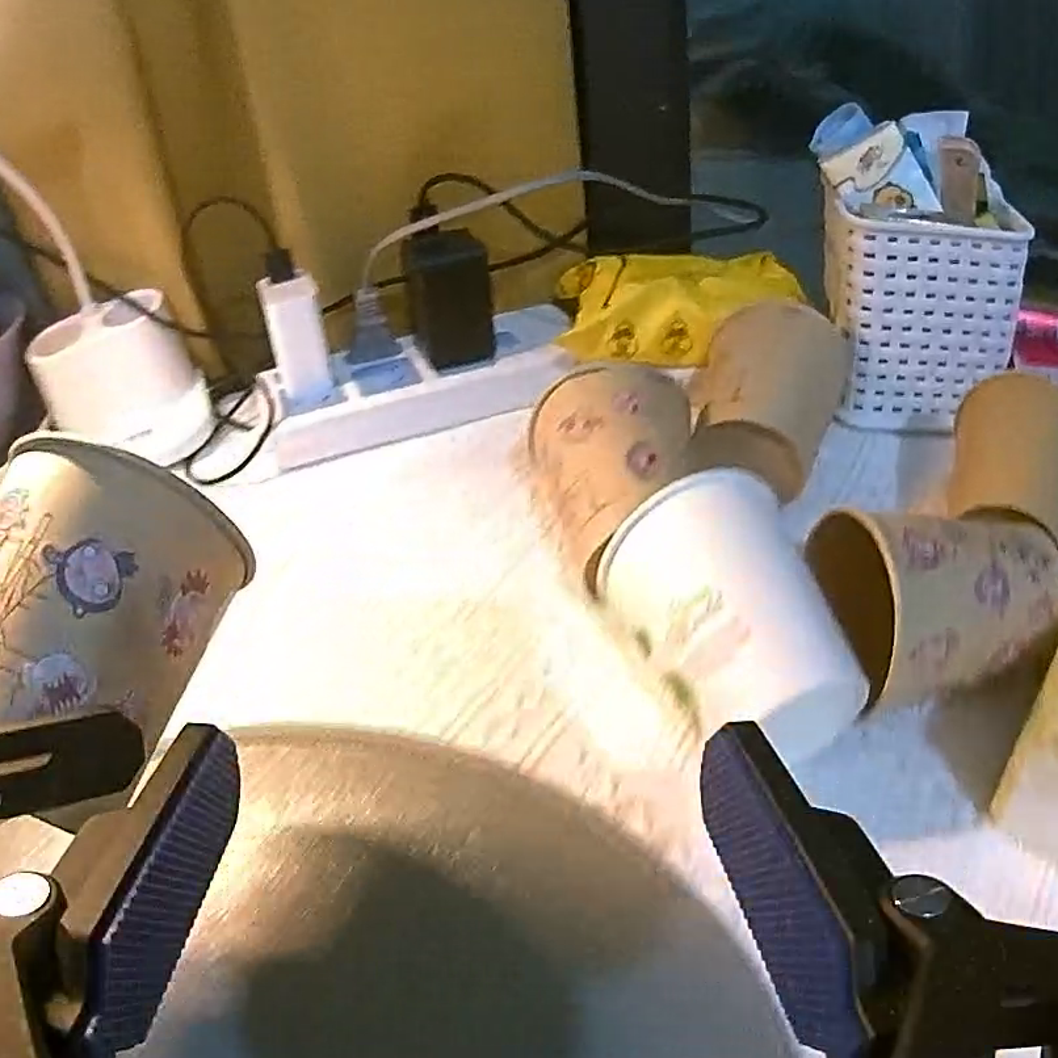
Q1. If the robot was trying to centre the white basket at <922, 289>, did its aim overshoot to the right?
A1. no

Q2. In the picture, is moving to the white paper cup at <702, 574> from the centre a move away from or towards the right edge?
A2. towards

